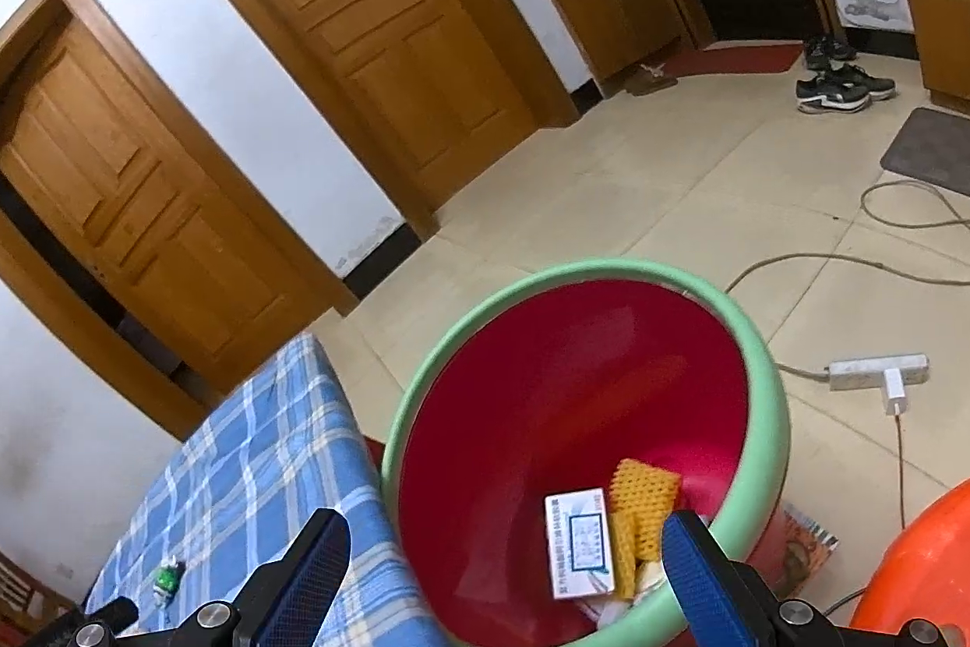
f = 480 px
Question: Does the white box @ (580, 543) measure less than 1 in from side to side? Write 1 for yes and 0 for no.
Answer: 0

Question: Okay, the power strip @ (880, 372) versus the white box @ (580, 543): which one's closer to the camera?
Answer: the white box

